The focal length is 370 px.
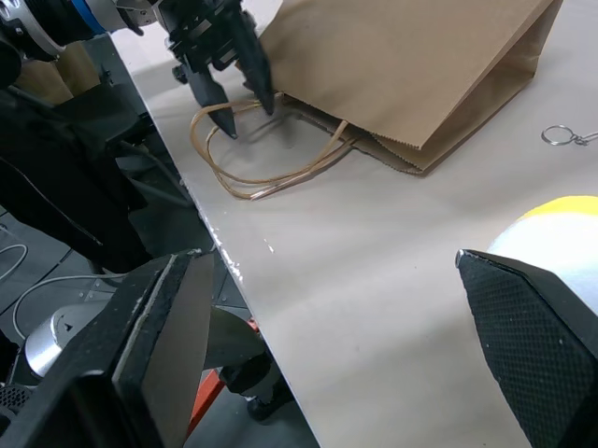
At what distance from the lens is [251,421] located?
86.1 centimetres

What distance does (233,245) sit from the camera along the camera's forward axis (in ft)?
0.78

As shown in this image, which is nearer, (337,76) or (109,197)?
(337,76)

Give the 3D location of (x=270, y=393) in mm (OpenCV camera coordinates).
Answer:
(-61, 356, 781)

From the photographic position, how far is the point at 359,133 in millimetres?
271

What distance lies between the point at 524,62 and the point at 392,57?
10.4 cm

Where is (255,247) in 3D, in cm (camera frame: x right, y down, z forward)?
(-2.7, 1.4, 23.3)

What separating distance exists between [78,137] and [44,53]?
0.64 metres

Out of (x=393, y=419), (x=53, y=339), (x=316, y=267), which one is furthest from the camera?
(x=53, y=339)

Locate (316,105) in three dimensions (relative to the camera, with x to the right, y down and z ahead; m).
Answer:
(0.012, -0.087, 0.268)

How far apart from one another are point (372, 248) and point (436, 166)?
75 millimetres

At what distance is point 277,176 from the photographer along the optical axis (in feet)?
0.88

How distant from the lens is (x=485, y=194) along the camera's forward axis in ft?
0.72

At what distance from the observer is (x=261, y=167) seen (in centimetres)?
27.7

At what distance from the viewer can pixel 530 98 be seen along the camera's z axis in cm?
25.9

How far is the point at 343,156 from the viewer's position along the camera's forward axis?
266 millimetres

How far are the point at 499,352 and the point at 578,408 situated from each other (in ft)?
0.08

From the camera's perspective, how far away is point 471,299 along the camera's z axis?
0.319ft

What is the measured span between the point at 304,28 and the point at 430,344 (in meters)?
0.24

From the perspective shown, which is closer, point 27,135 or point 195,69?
point 195,69

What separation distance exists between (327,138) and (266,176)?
0.06 meters

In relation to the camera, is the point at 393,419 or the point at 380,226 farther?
the point at 380,226

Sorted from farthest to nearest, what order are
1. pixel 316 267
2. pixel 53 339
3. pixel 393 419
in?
pixel 53 339 > pixel 316 267 > pixel 393 419
